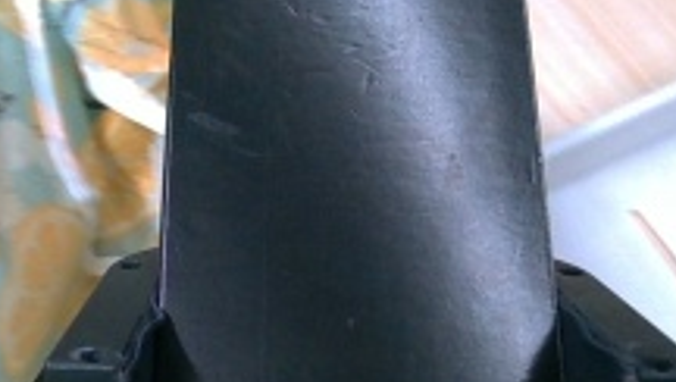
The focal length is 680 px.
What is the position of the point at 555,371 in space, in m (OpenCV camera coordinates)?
(0.026, 0.022, 0.083)

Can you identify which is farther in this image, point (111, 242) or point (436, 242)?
point (111, 242)

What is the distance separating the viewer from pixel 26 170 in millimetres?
187

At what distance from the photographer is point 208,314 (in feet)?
0.268

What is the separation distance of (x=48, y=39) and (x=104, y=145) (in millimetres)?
38

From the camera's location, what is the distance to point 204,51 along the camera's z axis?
9.3 centimetres

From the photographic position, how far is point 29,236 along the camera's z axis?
0.182 meters

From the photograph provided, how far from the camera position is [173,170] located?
0.288 feet

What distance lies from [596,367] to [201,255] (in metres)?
0.048

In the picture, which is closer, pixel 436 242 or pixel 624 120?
pixel 436 242

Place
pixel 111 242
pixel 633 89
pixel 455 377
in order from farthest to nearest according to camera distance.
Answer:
1. pixel 633 89
2. pixel 111 242
3. pixel 455 377

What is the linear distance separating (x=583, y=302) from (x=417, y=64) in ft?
0.123

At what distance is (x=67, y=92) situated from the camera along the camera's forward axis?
0.692 ft

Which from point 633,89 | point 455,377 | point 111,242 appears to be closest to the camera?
point 455,377

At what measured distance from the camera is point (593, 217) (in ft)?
0.833

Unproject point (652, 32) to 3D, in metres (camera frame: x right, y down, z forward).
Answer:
(0.126, -0.063, 0.294)

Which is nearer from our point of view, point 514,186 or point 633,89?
point 514,186

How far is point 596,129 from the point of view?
0.226m

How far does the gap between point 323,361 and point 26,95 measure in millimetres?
160

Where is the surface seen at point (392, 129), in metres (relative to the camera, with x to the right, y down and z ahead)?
(0.007, -0.008, 0.092)

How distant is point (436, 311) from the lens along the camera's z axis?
84 millimetres
